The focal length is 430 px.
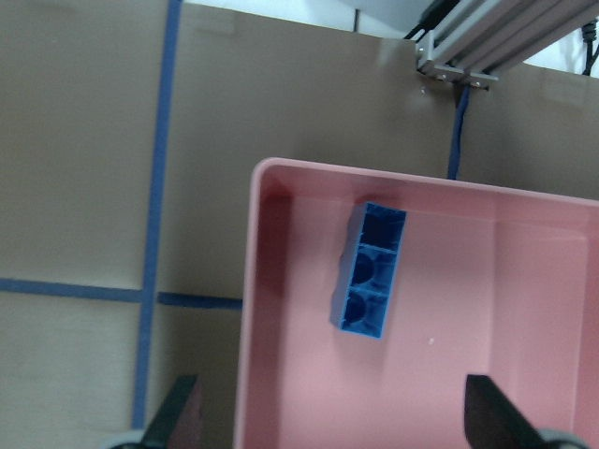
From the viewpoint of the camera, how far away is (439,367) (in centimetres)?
37.8

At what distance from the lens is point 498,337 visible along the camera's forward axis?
0.39 m

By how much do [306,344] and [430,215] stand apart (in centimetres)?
15.3

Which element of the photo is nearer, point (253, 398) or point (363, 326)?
point (363, 326)

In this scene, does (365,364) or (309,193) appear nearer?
(309,193)

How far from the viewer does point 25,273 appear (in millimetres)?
333

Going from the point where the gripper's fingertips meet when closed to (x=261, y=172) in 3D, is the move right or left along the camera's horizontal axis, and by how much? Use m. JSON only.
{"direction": "left", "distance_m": 0.036}

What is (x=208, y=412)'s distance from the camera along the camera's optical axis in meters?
0.35

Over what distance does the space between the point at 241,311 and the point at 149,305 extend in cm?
7.3

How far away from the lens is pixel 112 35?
0.34 m

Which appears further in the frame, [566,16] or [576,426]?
[576,426]

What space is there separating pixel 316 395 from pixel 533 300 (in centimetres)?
21.1

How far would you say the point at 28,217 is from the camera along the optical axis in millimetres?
334

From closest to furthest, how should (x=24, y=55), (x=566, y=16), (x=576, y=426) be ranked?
(x=566, y=16), (x=24, y=55), (x=576, y=426)

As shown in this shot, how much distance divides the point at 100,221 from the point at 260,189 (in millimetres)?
150

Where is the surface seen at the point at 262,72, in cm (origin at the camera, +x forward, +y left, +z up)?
(36.0, 3.3, 12.8)

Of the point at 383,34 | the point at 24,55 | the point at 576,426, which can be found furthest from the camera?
the point at 383,34

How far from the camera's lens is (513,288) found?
0.39m

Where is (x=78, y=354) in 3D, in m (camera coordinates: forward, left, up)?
(0.338, 0.174, -0.100)

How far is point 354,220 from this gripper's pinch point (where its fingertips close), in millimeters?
196

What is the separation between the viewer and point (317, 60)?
367 millimetres

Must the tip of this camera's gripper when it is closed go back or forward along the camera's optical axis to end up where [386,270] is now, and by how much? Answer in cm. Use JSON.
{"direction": "forward", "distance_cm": 15.6}

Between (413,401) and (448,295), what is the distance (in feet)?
0.32

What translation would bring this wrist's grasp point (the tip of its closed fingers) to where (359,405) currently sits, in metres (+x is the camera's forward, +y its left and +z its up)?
(0.208, -0.037, -0.095)

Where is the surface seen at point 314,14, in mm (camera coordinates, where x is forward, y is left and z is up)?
(445, -13, 218)

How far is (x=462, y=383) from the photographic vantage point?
38.1 cm

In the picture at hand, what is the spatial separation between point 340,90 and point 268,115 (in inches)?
2.59
